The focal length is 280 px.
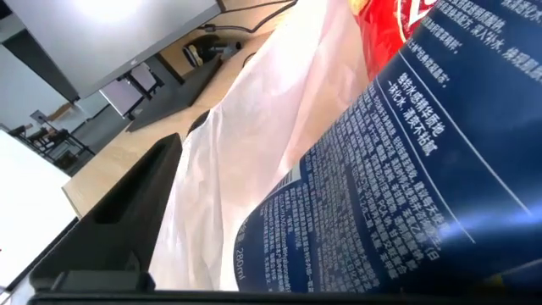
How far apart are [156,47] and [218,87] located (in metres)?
0.135

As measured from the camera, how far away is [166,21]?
0.461m

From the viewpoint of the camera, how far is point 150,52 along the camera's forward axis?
0.528m

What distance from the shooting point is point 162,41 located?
19.55 inches

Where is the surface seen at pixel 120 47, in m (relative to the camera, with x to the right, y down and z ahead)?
(-0.305, -0.210, 0.553)

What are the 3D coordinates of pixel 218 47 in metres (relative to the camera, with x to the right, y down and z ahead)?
(-0.124, -0.246, 0.646)

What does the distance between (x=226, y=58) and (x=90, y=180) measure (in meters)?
0.368

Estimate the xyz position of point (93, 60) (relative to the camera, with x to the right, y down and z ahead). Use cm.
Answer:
(-39.9, -20.4, 61.3)

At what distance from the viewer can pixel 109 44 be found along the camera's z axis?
56.0 cm

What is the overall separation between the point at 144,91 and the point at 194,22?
0.670m

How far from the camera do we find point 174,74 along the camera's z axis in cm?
61.9

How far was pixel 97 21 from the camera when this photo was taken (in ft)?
1.750

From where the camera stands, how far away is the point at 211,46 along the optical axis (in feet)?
2.182

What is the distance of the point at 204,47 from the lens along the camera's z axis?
67.5 centimetres

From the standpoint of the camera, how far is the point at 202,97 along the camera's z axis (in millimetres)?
536

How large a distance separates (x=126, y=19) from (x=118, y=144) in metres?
0.256

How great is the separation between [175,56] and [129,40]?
0.560 feet

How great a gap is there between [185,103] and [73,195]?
25.9cm
